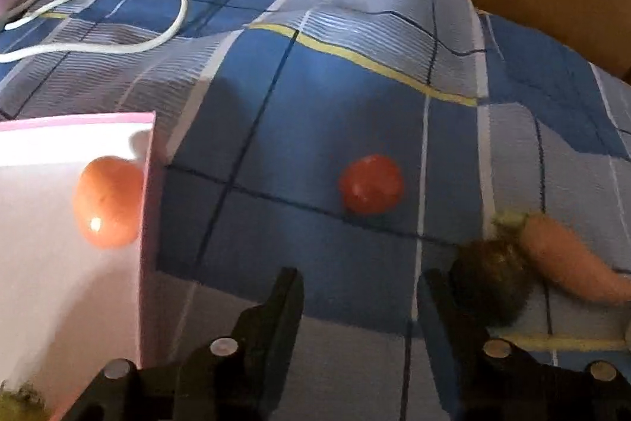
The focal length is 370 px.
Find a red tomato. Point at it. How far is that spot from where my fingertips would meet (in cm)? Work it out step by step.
Where the fingertips would meet: at (357, 276), depth ≈ 13.1 cm
Red tomato: at (371, 184), depth ≈ 16.4 cm
Ahead = object depth - fingertip depth = 16.4 - 13.1 = 3.3 cm
Right of the fingertips ≈ 0.6 cm
Down from the fingertips ≈ -3.4 cm
Distance = √(ahead² + right² + down²) = √(3.3² + 0.6² + (-3.4)²) = 4.8 cm
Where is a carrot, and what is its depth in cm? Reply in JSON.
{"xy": [570, 261], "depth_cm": 16.0}
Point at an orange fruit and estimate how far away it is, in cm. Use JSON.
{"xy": [107, 202], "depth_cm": 11.3}
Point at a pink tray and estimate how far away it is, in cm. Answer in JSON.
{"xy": [148, 184], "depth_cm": 12.4}
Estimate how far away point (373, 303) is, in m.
0.150
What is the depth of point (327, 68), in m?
0.217
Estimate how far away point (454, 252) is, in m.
0.174
